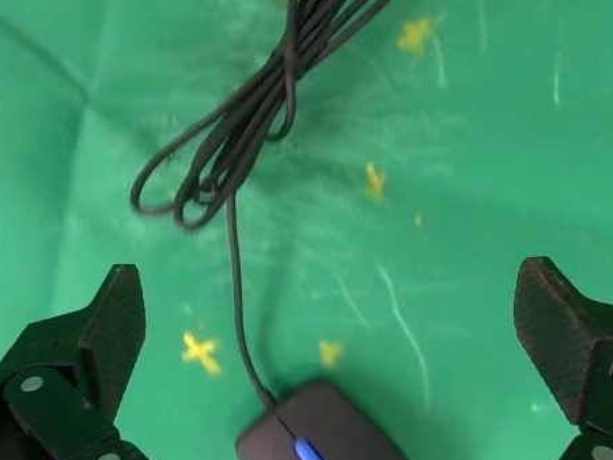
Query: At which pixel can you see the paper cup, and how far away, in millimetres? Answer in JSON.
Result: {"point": null, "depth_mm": null}
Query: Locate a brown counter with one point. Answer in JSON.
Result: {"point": null}
Query: Do you have the mouse in sight? Answer in JSON.
Result: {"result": true}
Query: What's the as-the-crow-flies distance from pixel (224, 188) to pixel (218, 134), in millimetres? Answer in JSON.
Result: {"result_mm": 19}
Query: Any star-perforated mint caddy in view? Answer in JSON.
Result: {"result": false}
Query: How far does pixel (460, 129) sit from pixel (517, 451), in millimetres? Answer in JSON.
Result: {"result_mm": 175}
